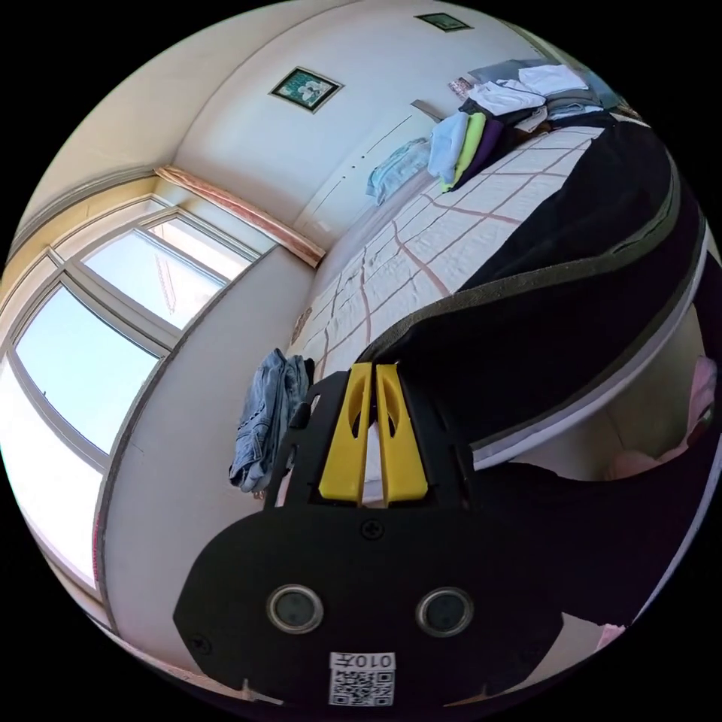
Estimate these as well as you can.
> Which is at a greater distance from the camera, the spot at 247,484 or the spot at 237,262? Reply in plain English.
The spot at 237,262 is the more distant one.
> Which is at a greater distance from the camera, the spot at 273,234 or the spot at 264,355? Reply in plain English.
The spot at 273,234 is the more distant one.
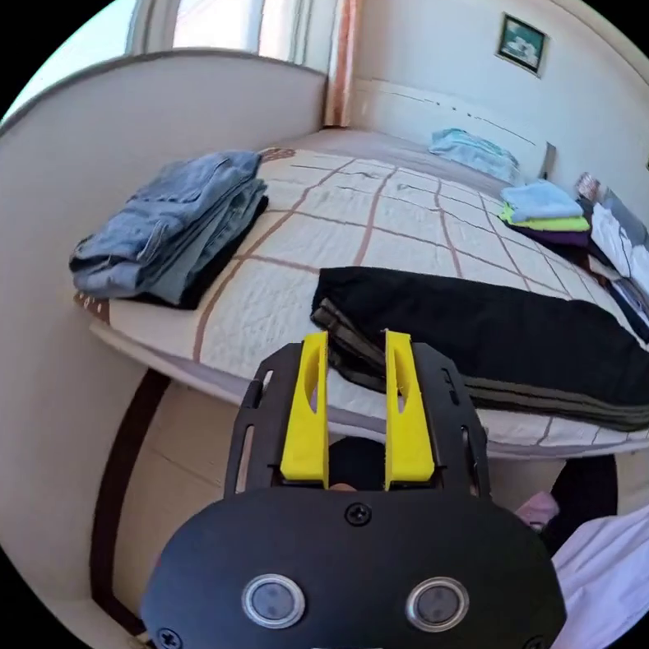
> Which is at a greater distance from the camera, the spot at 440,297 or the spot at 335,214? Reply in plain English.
The spot at 335,214 is the more distant one.
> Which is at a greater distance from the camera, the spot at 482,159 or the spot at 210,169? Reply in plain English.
The spot at 482,159 is the more distant one.
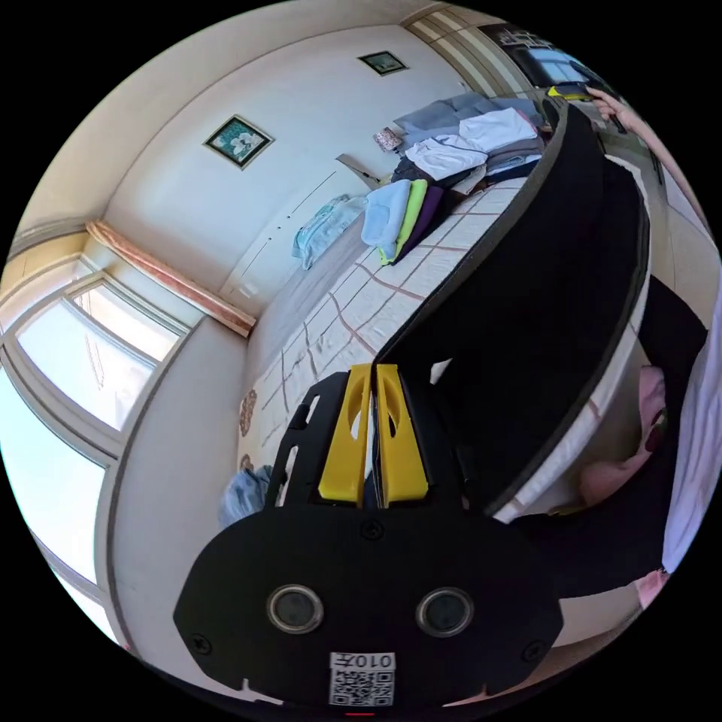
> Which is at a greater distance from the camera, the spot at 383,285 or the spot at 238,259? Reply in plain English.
The spot at 238,259 is the more distant one.
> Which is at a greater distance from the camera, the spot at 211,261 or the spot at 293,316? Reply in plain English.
The spot at 211,261 is the more distant one.
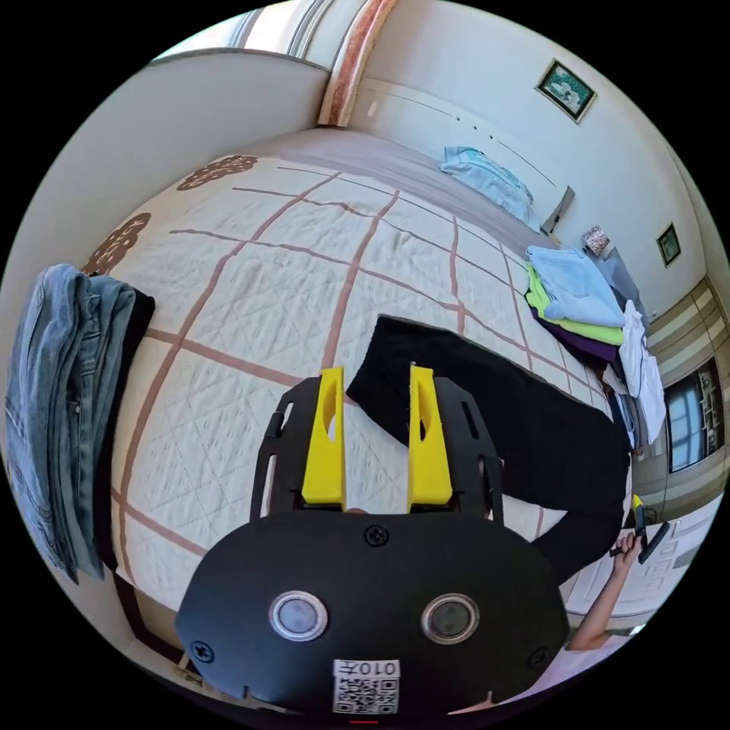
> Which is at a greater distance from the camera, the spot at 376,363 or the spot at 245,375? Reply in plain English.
The spot at 376,363 is the more distant one.
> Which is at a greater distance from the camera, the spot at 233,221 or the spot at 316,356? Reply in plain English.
The spot at 233,221 is the more distant one.
